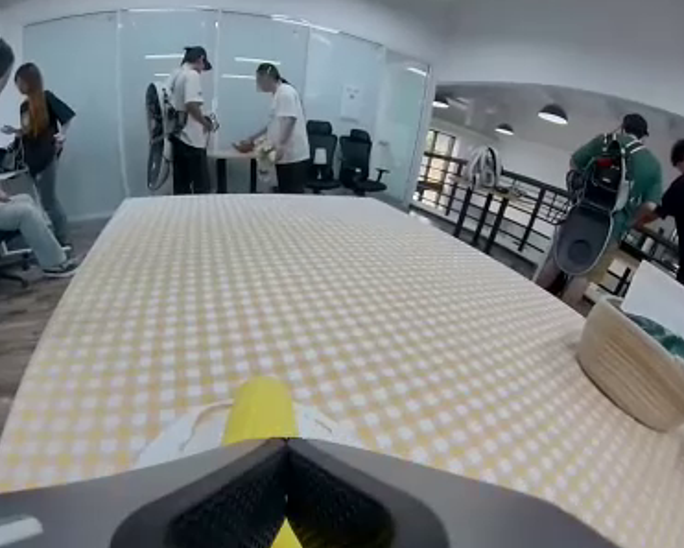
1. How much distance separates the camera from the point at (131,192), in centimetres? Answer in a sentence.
The depth of the point at (131,192) is 253 cm.
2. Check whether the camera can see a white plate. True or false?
True
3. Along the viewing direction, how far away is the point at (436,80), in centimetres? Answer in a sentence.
The distance from the camera to the point at (436,80) comes out to 388 cm.
